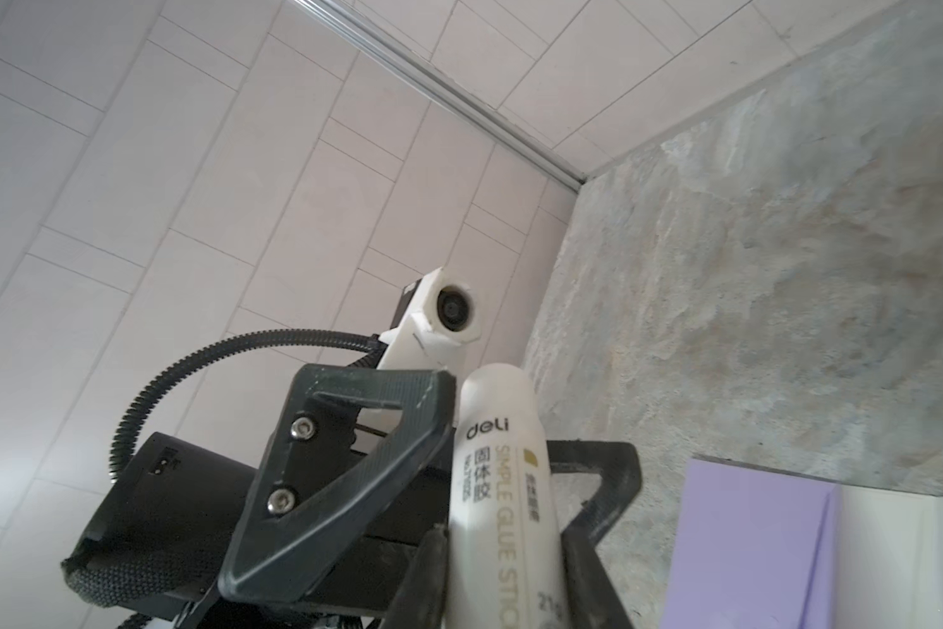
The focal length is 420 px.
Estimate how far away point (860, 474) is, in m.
0.267
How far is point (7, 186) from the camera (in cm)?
53.7
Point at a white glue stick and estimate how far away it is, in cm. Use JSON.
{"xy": [507, 600], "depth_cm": 7.2}
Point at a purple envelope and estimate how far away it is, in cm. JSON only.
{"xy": [751, 571], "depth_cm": 29.6}
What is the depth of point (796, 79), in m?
0.440
